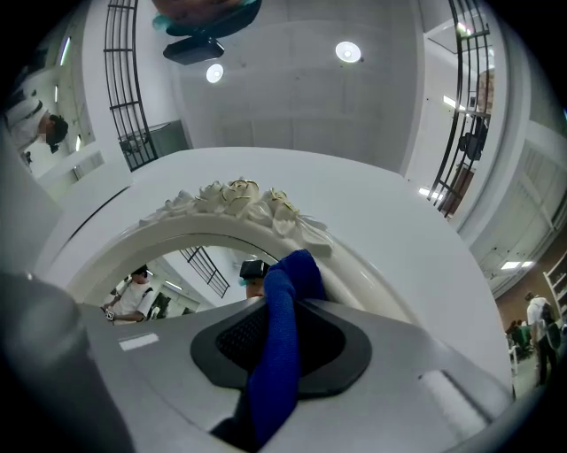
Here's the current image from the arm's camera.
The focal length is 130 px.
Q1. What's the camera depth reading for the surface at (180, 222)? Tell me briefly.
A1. 0.177 metres, roughly.

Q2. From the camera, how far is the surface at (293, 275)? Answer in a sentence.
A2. The camera is 0.107 metres from the surface at (293, 275).

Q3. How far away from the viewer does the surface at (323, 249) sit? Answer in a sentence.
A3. The surface at (323, 249) sits about 0.111 metres away.

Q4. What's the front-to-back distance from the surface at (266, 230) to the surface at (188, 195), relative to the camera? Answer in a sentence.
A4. My estimate is 0.048 metres.

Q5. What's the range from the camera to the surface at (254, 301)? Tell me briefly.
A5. About 0.095 metres.

